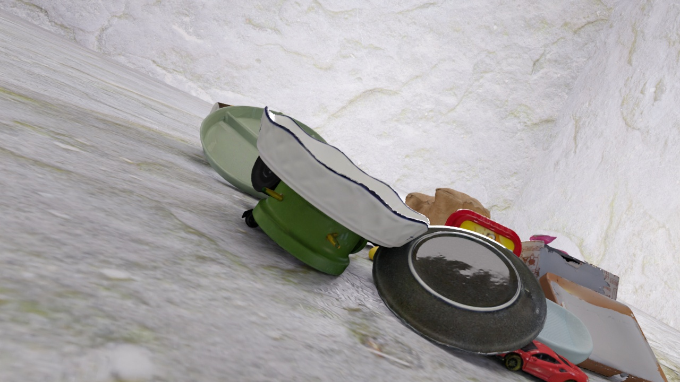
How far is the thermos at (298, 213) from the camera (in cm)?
67.4
